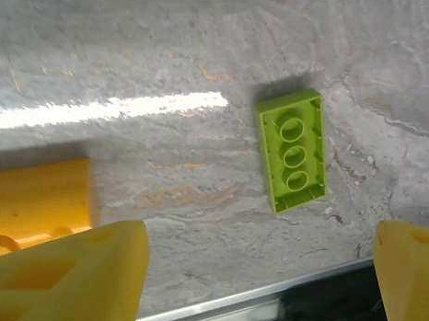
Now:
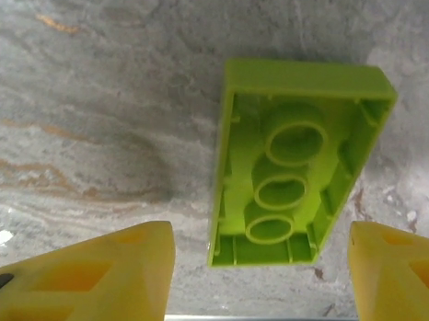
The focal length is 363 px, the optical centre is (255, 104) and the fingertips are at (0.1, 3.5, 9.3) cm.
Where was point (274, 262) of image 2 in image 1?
[306, 201]
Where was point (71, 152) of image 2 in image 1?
[195, 174]
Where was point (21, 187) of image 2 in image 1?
[173, 203]
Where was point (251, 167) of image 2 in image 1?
[278, 149]
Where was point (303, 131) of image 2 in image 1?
[293, 123]
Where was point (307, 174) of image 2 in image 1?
[302, 143]
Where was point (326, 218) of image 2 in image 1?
[320, 164]
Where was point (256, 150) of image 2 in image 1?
[277, 139]
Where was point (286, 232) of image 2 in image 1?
[306, 180]
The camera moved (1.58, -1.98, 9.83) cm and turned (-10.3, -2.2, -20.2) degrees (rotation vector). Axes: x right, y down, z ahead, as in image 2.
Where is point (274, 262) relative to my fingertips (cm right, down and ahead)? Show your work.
In image 1: (306, 201)
Lens distortion: small
Corrected for the turn = (306, 201) rotated by (10.3, 2.2, 20.2) degrees = (294, 149)
Disparity in y = 149 - 262 = -113 px
Pixels from centre = 149 - 104 = 45 px
Depth = (focal length * move down - pixels from centre * move ahead) / disparity = (363 * (-1.98) - 45 * 9.83) / (-113) = (-718.74 - 442.35) / (-113) = -1161.09 / (-113) = 10.3 cm
Right of the camera = (x - centre x) * depth / focal length = (274 - 255) * 10.3 / 363 = 0.5 cm
Down from the camera = (y - centre y) * depth / focal length = (262 - 104) * 10.3 / 363 = 4.5 cm
Offset = (right, down, depth) - fingertips = (0.5, 4.5, 10.3) - (0.1, 3.5, 9.3) = (0.4, 1.0, 1.0) cm
Between the fingers? maybe
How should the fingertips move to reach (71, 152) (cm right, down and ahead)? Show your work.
In image 1: (195, 174)
Lens distortion: small
Corrected for the turn = (195, 174) rotated by (10.3, 2.2, 20.2) degrees = (201, 87)
Disparity in x = 201 - 71 = 130 px
Pixels from centre = 201 - 255 = -54 px
Depth = (focal length * move right - pixels from centre * move ahead) / disparity = (363 * 1.58 - (-54) * 9.83) / 130 = (573.54 - (-530.82)) / 130 = 1104.36 / 130 = 8.5 cm
Right of the camera = (x - centre x) * depth / focal length = (71 - 255) * 8.5 / 363 = -4.3 cm
Down from the camera = (y - centre y) * depth / focal length = (152 - 104) * 8.5 / 363 = 1.1 cm
Offset = (right, down, depth) - fingertips = (-4.3, 1.1, 8.5) - (0.1, 3.5, 9.3) = (-4.4, -2.4, -0.8) cm
Between the fingers? no
